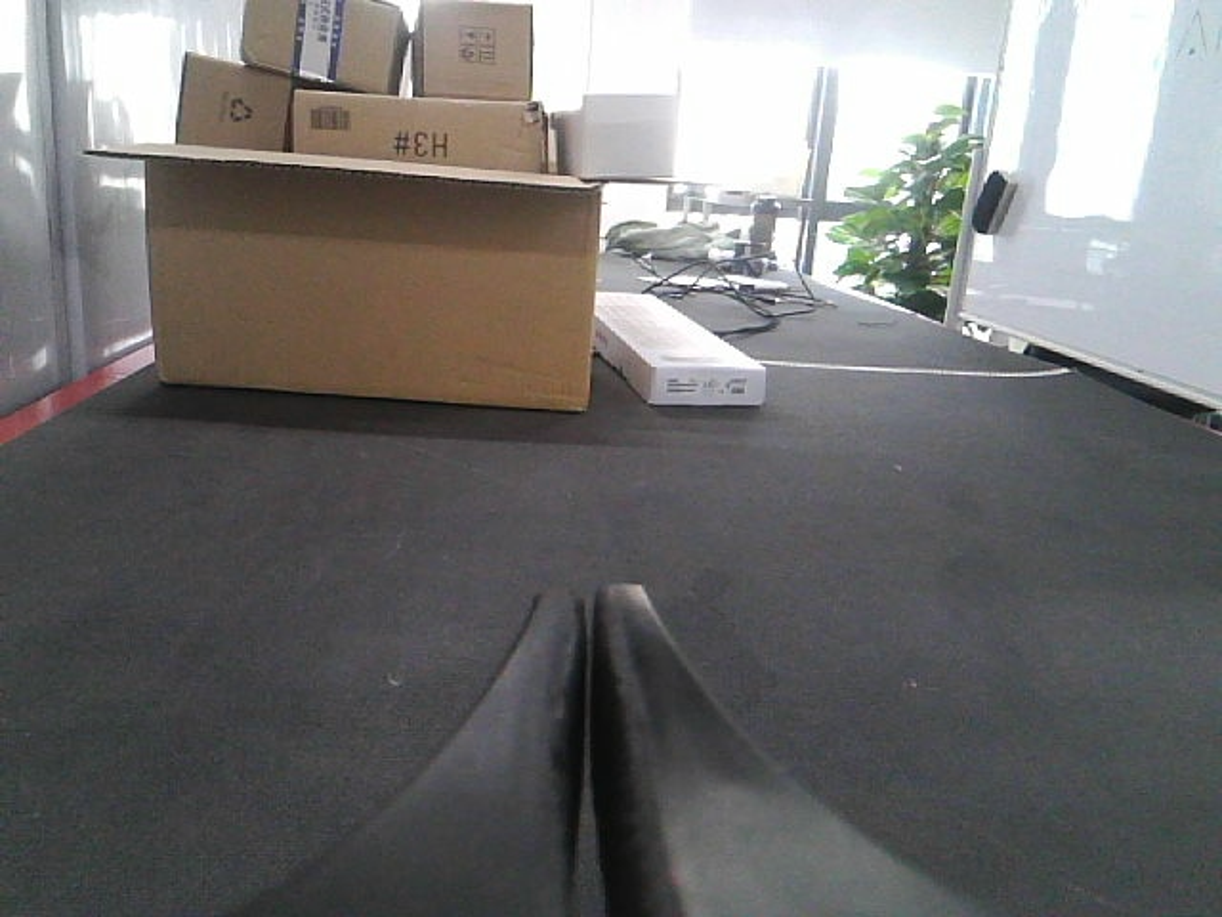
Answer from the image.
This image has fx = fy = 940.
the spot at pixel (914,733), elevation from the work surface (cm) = 0.0
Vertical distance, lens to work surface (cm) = 26.2
